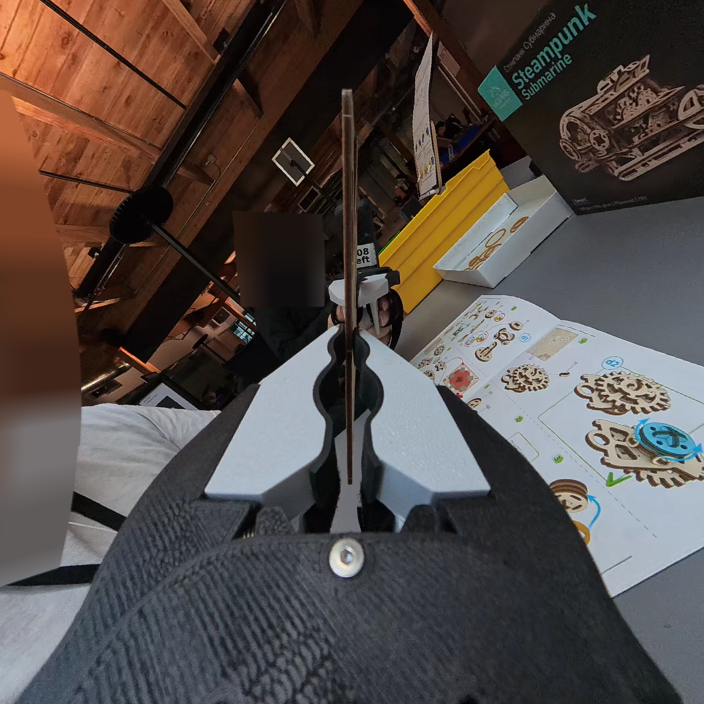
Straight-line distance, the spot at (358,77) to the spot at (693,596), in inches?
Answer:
approx. 227.6 in
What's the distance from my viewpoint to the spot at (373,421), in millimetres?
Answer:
approx. 82 mm
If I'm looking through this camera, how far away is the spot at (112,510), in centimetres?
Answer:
approx. 31.8 cm
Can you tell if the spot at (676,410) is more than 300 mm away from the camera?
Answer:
nope
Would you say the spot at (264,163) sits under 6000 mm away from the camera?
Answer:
yep
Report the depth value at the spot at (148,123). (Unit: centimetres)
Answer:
approx. 327.7 cm
